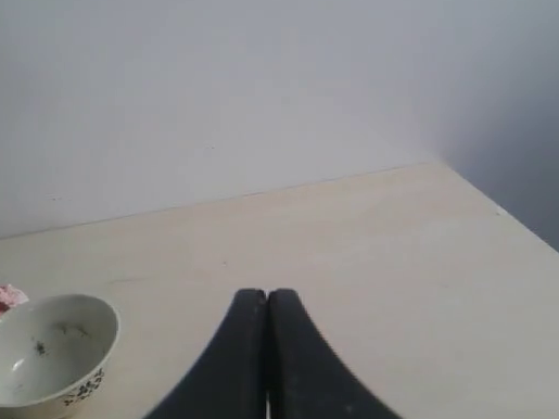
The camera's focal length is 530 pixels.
So how far away from us is pixel [242, 143] in this picture? [meters]

Approximately 0.701 metres.

quick q: pixel [502, 394] farther from cam than pixel [493, 149]?

No.

From where this photo was taken, how far away is pixel [129, 4]? [meters]

I'd estimate 0.574 metres.

how much deeper in the frame is pixel [435, 156] than pixel [233, 225]
[meters]

Looks like 0.106 metres.

Estimate the distance between the camera and pixel [72, 65]. [meters]

0.596 metres from the camera.

